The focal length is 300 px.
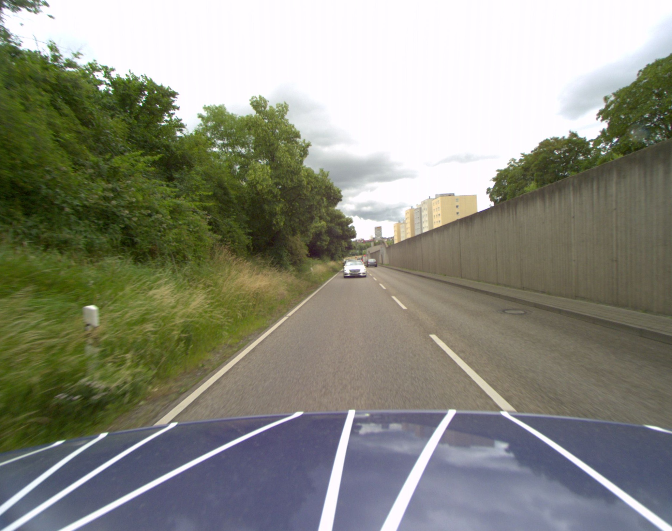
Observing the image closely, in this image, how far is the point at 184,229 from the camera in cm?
935

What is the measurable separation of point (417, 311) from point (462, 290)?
5.33 metres

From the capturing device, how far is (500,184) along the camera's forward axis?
57789mm

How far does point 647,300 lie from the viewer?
5.62 metres

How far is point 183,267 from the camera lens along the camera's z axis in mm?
8667

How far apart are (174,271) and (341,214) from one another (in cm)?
2873

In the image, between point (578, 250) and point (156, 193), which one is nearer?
point (578, 250)

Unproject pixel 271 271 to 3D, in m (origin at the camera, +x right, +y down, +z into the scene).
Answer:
(-3.06, 0.26, 14.49)

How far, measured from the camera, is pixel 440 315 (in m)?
8.23

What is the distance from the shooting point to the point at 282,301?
11.8 metres

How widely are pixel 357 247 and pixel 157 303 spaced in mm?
72960

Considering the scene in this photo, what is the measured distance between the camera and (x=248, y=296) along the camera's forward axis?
826cm

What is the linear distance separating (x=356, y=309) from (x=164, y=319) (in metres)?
5.97

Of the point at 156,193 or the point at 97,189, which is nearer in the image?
the point at 97,189

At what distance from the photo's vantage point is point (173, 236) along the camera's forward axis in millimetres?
8250

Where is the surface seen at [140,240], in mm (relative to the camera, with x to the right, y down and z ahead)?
(-4873, -618, 7728)

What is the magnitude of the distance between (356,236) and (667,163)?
108ft

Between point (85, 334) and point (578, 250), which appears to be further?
point (578, 250)

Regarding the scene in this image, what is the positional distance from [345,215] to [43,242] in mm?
30307

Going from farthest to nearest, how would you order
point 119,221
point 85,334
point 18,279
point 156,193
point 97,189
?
point 156,193 > point 119,221 > point 97,189 > point 18,279 > point 85,334

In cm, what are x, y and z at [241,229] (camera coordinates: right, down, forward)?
(-409, -159, 1327)

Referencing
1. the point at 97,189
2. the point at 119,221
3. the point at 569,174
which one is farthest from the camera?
the point at 569,174

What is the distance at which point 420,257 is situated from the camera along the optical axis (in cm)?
2601
